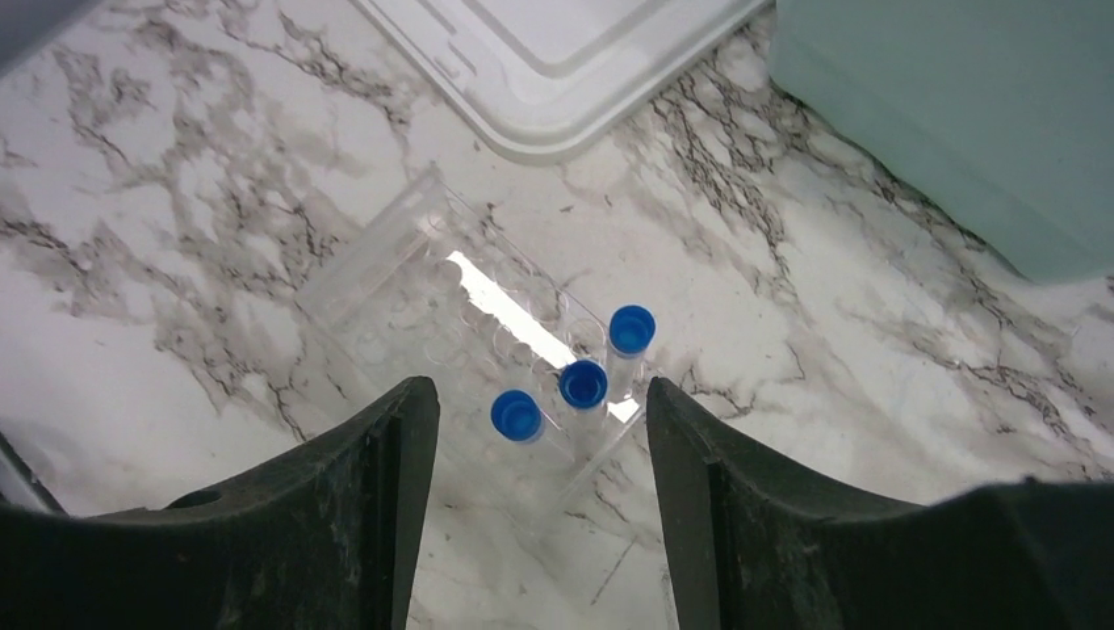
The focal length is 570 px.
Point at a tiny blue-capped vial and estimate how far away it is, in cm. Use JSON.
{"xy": [516, 412], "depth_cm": 15.4}
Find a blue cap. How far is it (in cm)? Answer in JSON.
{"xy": [582, 377], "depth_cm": 15.7}
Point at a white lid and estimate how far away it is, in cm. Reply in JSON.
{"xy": [543, 68], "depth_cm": 26.7}
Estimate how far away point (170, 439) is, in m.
0.243
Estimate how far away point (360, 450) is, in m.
0.095
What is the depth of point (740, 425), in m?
0.236
